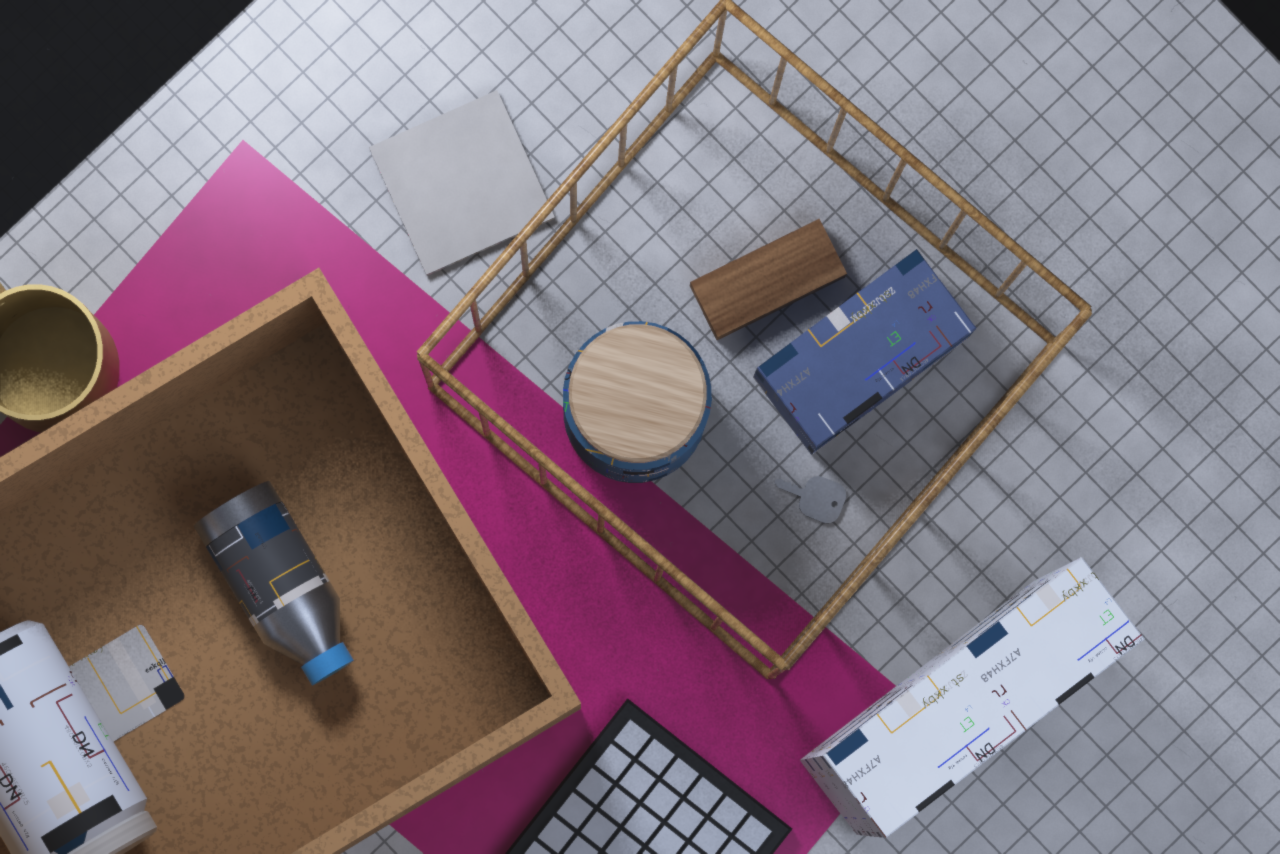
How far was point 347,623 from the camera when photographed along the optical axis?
315.0cm

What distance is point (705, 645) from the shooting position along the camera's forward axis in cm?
315.5

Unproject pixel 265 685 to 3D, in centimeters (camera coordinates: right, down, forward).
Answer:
(-23.2, 16.0, 314.6)

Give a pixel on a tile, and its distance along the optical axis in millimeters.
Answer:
(460, 182), 3166 millimeters

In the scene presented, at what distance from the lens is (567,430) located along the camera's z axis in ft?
10.21

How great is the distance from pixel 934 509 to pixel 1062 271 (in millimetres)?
170

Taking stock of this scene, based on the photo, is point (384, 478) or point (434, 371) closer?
point (434, 371)

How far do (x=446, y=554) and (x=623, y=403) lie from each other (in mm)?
202

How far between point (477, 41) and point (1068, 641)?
0.59m

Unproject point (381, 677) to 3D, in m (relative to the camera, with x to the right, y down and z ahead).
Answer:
(-0.160, 0.155, 3.148)

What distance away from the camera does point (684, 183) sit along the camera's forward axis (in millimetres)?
3177

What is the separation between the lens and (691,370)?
9.892 feet

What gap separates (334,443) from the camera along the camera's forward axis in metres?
3.16

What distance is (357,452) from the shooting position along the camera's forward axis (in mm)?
3158

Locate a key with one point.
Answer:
[817, 498]

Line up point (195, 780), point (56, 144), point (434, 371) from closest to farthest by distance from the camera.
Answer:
point (434, 371)
point (195, 780)
point (56, 144)

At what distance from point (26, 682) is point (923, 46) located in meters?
0.69

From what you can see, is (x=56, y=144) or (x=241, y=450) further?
(x=56, y=144)

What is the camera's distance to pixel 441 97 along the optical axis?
317.9cm
